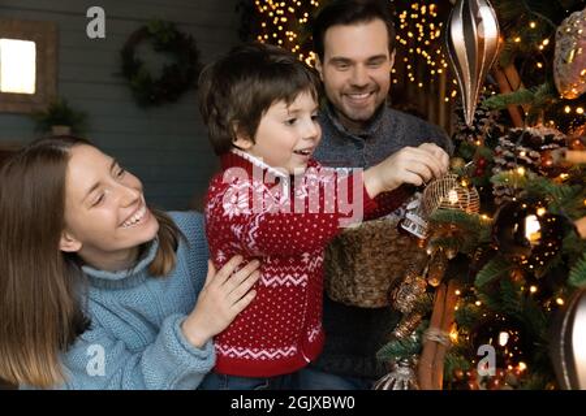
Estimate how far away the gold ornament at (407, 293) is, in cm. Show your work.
Edge pixels: (423, 275), (394, 308)
True size ≈ 7.8 cm
Apparent size = √((423 - 394)² + (308 - 275)²) = 44 px
Focal length ≈ 690 px
Distance = focal length × true size / apparent size = 690 × 7.8 / 44 = 122.3 cm
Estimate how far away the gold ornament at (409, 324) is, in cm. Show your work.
Edge pixels: (418, 313), (395, 339)
True size ≈ 6.2 cm
Apparent size = √((418 - 395)² + (339 - 313)²) = 35 px
Distance = focal length × true size / apparent size = 690 × 6.2 / 35 = 122.2 cm
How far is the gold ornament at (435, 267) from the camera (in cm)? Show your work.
Edge pixels: (441, 248), (432, 286)
True size ≈ 6.7 cm
Apparent size = √((441 - 432)² + (286 - 248)²) = 39 px
Distance = focal length × true size / apparent size = 690 × 6.7 / 39 = 118.5 cm
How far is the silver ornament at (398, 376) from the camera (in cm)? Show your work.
Edge pixels: (374, 385), (418, 385)
True size ≈ 7.1 cm
Apparent size = 418 - 374 = 44 px
Distance = focal length × true size / apparent size = 690 × 7.1 / 44 = 111.3 cm
